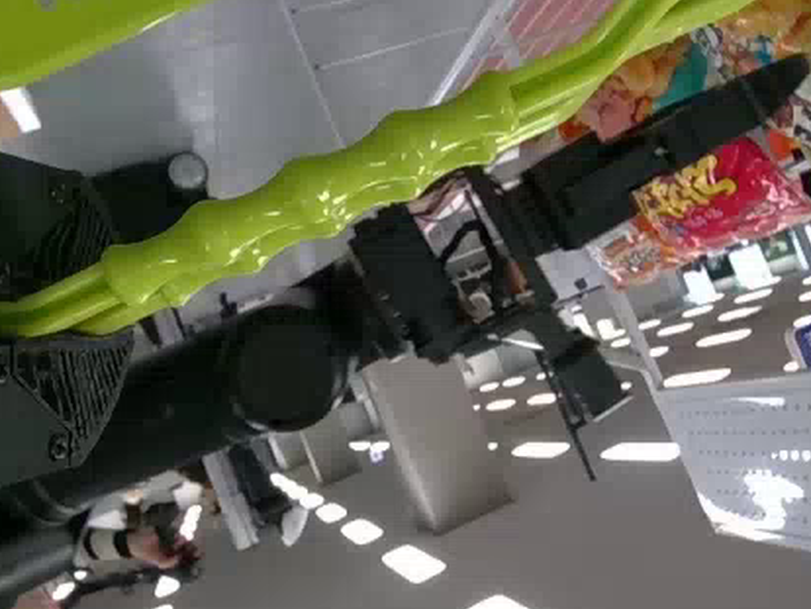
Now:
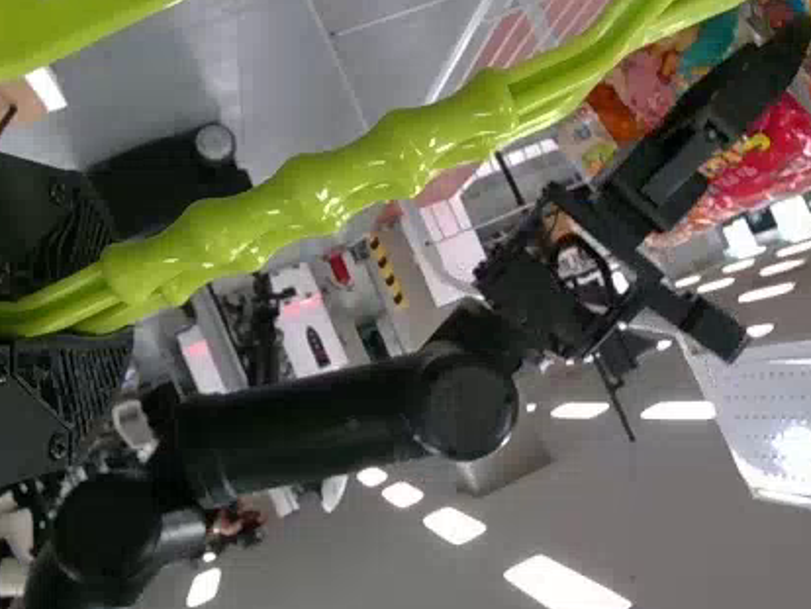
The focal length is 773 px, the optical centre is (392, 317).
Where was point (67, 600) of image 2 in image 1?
moved
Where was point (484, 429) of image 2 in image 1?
moved
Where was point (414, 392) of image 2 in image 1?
moved
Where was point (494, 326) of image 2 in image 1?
moved
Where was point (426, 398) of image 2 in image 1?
moved
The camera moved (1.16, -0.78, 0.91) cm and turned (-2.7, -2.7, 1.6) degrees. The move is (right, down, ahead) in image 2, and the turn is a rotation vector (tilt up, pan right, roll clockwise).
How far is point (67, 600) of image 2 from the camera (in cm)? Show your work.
In image 1: it moved, so can't triangulate
Estimated depth ≈ 47.1 cm
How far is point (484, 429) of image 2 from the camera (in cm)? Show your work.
In image 1: it moved, so can't triangulate
Estimated depth ≈ 50.8 cm
